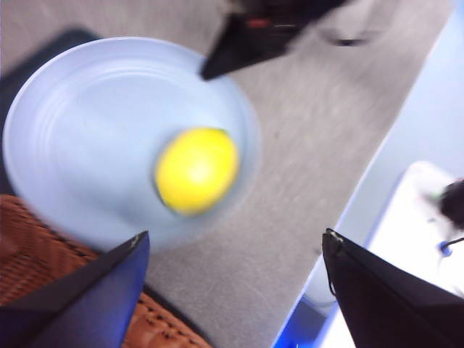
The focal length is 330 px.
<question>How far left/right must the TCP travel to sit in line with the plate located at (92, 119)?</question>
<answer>12.3 centimetres left</answer>
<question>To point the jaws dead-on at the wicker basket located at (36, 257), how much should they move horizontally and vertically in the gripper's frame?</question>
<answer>19.7 centimetres left and 11.8 centimetres down</answer>
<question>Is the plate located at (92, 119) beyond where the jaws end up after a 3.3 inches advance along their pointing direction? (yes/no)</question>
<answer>yes</answer>
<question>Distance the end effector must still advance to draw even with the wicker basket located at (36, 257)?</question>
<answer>16.1 centimetres</answer>
